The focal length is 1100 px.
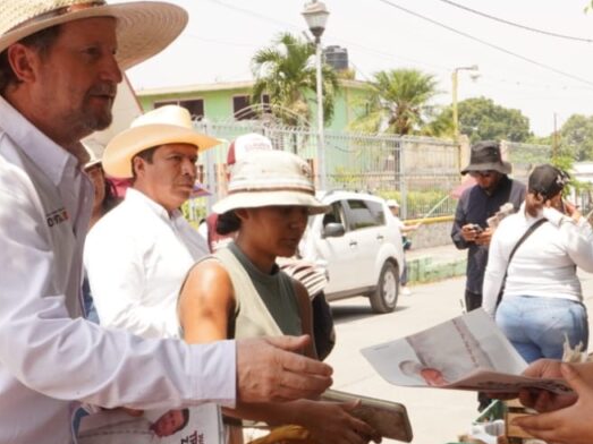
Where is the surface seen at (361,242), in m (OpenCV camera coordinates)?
(0.91, 0.30, 15.46)

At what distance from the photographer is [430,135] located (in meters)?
46.3

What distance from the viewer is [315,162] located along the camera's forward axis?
21.9 m

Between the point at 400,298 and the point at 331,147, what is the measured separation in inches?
213

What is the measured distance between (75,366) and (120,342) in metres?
0.11

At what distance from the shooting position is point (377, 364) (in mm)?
2468

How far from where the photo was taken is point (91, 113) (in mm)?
2546

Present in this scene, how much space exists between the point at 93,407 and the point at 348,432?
684 millimetres

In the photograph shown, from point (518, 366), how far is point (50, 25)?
55.2 inches

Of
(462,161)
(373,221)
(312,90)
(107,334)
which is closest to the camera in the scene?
(107,334)

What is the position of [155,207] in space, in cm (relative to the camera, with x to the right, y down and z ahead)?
(-61, -6, 483)

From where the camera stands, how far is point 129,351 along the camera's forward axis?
2.22 metres

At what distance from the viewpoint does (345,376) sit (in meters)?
10.7

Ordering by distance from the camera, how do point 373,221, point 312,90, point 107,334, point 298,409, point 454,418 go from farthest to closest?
point 312,90
point 373,221
point 454,418
point 298,409
point 107,334

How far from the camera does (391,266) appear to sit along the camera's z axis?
16399 mm

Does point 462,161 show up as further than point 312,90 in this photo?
No

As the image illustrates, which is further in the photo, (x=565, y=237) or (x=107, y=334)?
(x=565, y=237)

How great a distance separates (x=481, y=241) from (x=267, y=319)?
469cm

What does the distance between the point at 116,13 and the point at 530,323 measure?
4291 mm

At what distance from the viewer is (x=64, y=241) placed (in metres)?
2.51

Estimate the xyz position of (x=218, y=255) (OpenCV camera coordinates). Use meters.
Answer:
(-0.25, 0.11, 3.57)

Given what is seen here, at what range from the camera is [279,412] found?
9.64 feet

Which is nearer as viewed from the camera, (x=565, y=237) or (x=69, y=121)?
(x=69, y=121)
